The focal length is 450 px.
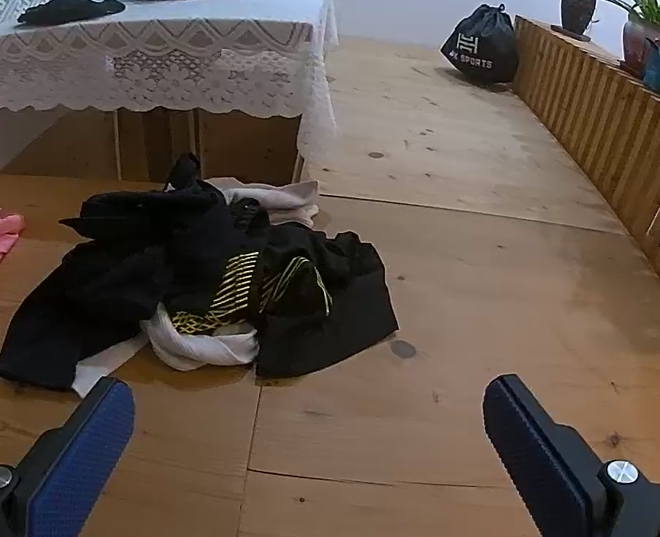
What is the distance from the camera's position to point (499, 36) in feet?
4.28

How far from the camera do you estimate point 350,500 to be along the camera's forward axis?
1.231 ft

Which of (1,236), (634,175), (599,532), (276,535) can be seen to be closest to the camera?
(599,532)

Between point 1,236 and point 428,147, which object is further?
point 428,147

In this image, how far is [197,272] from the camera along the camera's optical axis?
476 mm

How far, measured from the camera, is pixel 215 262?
488 millimetres

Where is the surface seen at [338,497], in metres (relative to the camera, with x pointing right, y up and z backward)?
(0.010, -0.213, -0.376)

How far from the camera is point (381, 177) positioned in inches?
32.51

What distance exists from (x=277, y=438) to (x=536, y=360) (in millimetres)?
335

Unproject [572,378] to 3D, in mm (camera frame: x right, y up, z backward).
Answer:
(311, -144, -500)

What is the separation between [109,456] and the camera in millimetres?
96

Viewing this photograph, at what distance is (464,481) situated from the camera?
1.296 feet

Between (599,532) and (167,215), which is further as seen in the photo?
(167,215)

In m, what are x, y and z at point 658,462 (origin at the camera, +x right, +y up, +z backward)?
(0.408, -0.244, -0.399)

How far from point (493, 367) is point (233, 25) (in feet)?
1.90

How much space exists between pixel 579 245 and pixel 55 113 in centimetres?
128.7

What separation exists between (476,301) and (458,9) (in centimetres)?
164.2

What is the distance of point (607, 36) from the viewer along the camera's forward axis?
1.59 m

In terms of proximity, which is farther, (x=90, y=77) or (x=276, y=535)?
(x=90, y=77)

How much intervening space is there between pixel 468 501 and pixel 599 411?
220mm

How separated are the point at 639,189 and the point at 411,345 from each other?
2.133 ft

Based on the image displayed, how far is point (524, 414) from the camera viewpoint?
0.318ft

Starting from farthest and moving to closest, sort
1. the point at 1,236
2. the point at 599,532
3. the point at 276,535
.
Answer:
the point at 1,236, the point at 276,535, the point at 599,532
